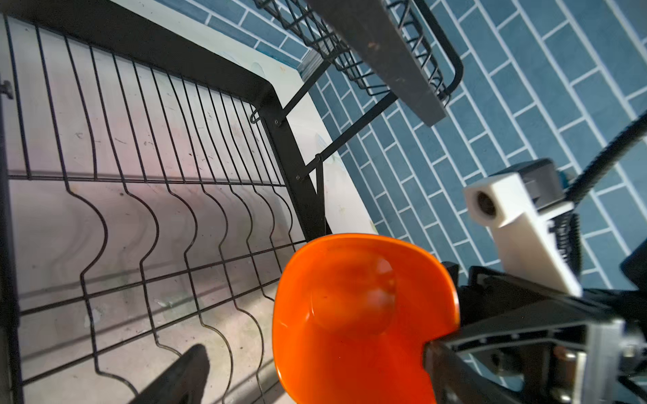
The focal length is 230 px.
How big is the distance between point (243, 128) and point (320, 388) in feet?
1.154

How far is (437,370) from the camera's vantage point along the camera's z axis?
0.262 feet

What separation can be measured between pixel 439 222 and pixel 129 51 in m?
0.630

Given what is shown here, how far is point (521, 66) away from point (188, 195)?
620mm

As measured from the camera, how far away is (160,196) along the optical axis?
235 mm

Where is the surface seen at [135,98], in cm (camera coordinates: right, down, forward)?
(-21.6, -11.0, 26.5)

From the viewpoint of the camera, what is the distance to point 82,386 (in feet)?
0.470

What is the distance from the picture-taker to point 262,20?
52.9 centimetres

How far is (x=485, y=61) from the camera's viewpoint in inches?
19.76

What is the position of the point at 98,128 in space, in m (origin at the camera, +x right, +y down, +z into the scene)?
(-0.220, -0.067, 0.223)

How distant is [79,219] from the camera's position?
18.2 cm

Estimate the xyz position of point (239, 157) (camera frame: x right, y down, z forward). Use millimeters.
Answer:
(-127, -61, 345)

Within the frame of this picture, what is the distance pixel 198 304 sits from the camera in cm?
21.8

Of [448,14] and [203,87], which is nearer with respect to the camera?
[203,87]

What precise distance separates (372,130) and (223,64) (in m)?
0.423

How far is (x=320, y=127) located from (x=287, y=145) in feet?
0.896

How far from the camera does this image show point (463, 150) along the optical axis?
0.535m

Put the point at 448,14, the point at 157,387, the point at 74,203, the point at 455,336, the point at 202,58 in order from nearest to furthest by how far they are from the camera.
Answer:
the point at 157,387 < the point at 455,336 < the point at 74,203 < the point at 202,58 < the point at 448,14

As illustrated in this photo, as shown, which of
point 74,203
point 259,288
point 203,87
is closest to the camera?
point 74,203

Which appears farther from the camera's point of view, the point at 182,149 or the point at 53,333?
the point at 182,149

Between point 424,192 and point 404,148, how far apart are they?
0.382ft

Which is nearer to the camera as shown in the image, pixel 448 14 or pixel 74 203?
pixel 74 203

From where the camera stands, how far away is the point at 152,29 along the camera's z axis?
0.826ft
